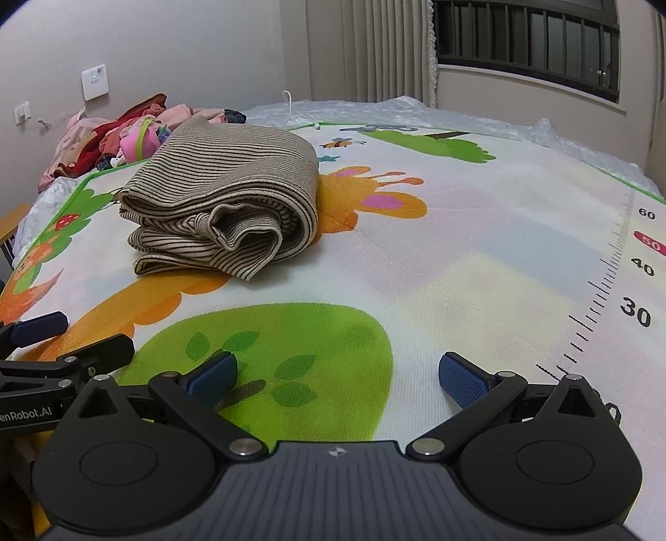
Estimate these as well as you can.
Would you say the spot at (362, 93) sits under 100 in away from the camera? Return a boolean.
true
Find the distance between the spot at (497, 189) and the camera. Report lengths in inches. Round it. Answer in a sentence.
In camera coordinates, the spot at (497, 189) has a depth of 12 in.
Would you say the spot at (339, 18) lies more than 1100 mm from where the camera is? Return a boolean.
true
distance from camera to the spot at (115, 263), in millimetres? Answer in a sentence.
The distance from the camera to the spot at (115, 263) is 239 mm.
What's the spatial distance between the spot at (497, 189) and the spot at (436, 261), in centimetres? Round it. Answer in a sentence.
The actual distance between the spot at (497, 189) and the spot at (436, 261) is close to 18 cm.
